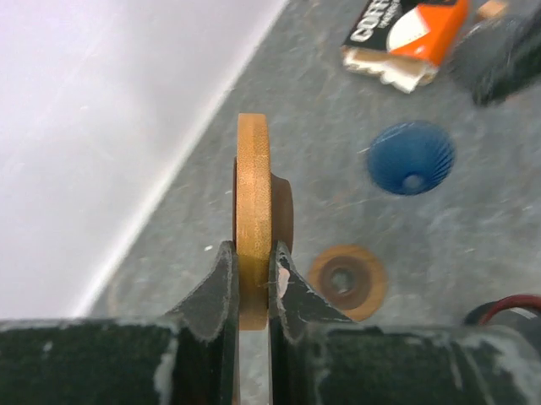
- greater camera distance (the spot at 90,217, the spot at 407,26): the spot at 90,217
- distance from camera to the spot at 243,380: 2.4 in
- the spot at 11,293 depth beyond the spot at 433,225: 3.4 in
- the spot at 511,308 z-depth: 12.2 in
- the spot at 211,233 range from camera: 23.3 in
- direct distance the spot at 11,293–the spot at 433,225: 24.5 in
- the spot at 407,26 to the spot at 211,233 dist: 16.6 in
